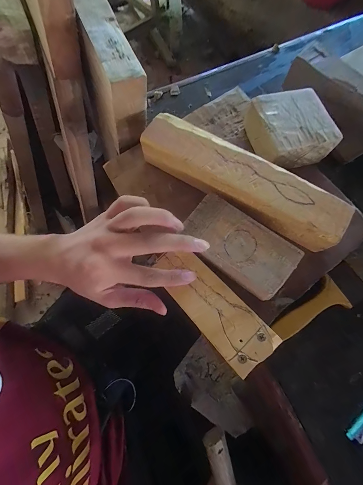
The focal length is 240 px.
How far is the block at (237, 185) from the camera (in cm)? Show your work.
Edge pixels: (146, 128), (344, 234)
Actual span ≈ 24.1 cm
Span in pixels = √((344 - 146)² + (234 - 128)²) = 225 px
Distance = focal length · actual span / span in pixels = 240 · 24.1 / 225 = 25.7 cm
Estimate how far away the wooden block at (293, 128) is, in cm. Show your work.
Edge pixels: (244, 128), (339, 129)
Actual span ≈ 11.1 cm
Span in pixels = √((339 - 244)² + (129 - 128)²) = 95 px
Distance = focal length · actual span / span in pixels = 240 · 11.1 / 95 = 28.0 cm
